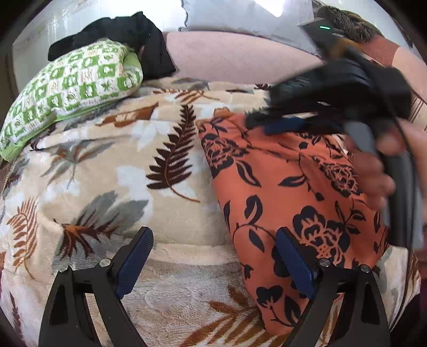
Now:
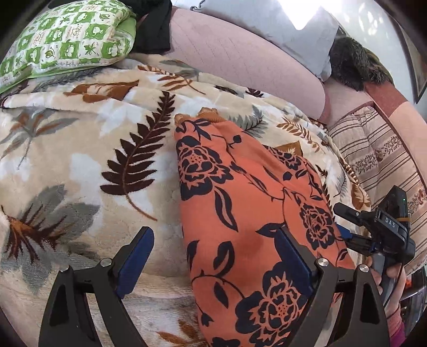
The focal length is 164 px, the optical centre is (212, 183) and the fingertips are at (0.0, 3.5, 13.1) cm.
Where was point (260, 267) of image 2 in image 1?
[288, 212]
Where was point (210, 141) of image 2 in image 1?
[226, 133]
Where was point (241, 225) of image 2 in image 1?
[263, 182]
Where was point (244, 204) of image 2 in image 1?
[262, 167]
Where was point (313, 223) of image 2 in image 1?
[338, 176]
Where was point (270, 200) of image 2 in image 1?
[286, 162]
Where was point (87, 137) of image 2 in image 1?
[126, 153]
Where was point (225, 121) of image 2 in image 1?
[236, 114]
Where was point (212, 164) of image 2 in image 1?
[231, 148]
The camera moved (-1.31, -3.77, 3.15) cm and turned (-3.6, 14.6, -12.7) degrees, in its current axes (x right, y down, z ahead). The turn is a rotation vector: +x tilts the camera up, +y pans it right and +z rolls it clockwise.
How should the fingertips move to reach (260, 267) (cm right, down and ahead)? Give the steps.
In image 1: (288, 212)
Lens distortion: too large to triangulate
Depth by eye ≈ 11.2 cm
Right of the camera ≈ 3.7 cm
Down from the camera ≈ 6.6 cm
Offset = (right, down, depth) - fingertips = (3.7, 6.6, 11.2) - (0.0, 3.5, 13.1) = (3.7, 3.1, -1.9) cm
If I closed now, would that point be between the fingertips? no
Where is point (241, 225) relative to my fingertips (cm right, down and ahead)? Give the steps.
In image 1: (263, 182)
Lens distortion: small
With the camera's turn undone = (263, 182) rotated by (3.6, -14.6, 12.7) degrees = (220, 178)
Disparity in y = 178 - 225 = -47 px
Pixels from centre = 178 - 183 = -5 px
Depth = (focal length × move down - pixels from centre × move ahead) / disparity = (164 × (-3.77) - (-5) × 3.15) / (-47) = (-618.28 - (-15.75)) / (-47) = -602.53 / (-47) = 12.8 cm
Right of the camera = (x - centre x) × depth / focal length = (241 - 212) × 12.8 / 164 = 2.3 cm
Down from the camera = (y - centre y) × depth / focal length = (225 - 183) × 12.8 / 164 = 3.3 cm
Offset = (right, down, depth) - fingertips = (2.3, 3.3, 12.8) - (0.0, 3.5, 13.1) = (2.3, -0.2, -0.3) cm
If I closed now, would that point be between the fingertips? maybe
